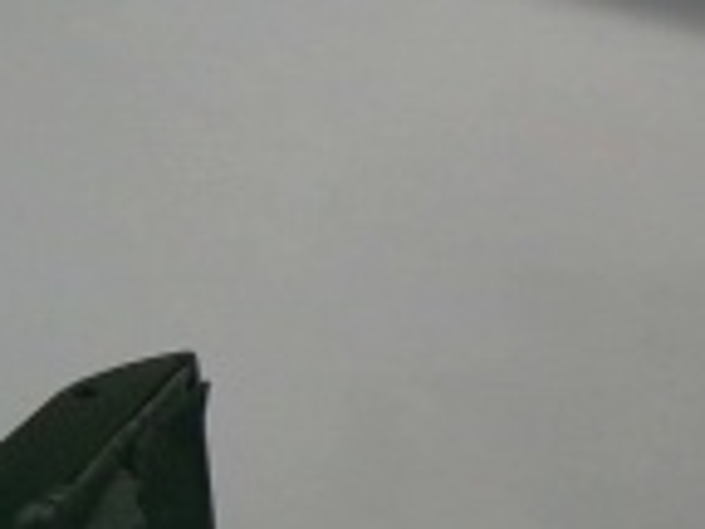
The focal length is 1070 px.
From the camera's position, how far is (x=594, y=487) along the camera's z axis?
0.177 meters

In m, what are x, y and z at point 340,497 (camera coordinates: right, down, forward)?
(-0.002, 0.041, 0.188)

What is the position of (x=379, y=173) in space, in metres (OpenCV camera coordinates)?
(0.007, -0.020, 0.244)

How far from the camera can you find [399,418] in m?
0.196

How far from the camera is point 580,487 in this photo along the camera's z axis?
0.582 ft

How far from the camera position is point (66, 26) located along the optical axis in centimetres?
31.2

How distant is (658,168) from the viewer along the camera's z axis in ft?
0.735

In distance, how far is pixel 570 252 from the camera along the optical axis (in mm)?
214

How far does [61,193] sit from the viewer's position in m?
0.263

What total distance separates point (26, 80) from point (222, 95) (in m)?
0.056

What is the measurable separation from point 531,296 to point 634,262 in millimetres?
22

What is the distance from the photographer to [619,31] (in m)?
0.258

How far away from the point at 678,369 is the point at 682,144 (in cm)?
6.1

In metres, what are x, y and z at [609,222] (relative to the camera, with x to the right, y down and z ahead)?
(0.054, -0.009, 0.217)

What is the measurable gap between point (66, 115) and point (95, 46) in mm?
28

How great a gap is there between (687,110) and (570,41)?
1.54 inches

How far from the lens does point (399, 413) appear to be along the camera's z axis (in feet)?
0.648

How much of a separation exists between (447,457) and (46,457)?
0.119m
